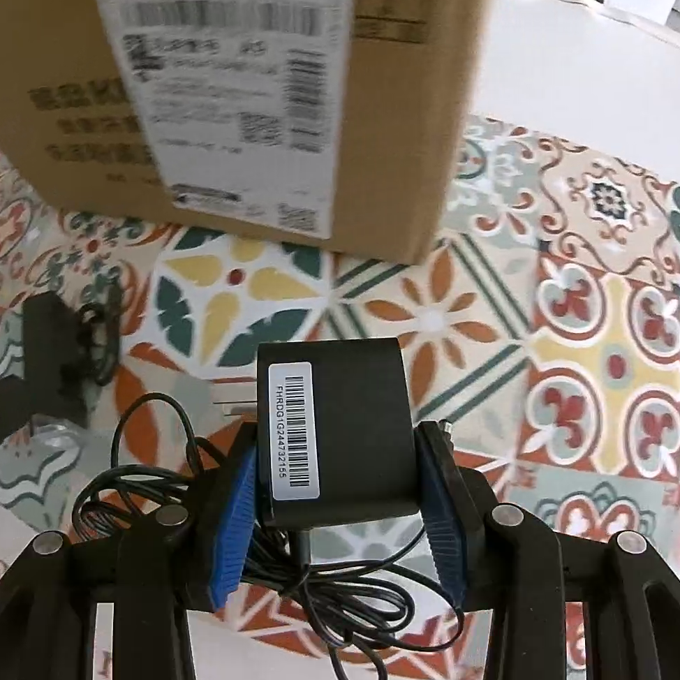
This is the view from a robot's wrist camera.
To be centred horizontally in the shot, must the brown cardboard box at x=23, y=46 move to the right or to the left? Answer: Right.
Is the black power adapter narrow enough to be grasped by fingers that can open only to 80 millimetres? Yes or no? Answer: Yes.
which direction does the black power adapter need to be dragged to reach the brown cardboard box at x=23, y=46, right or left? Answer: Left.
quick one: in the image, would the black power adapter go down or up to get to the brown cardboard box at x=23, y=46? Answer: Up.
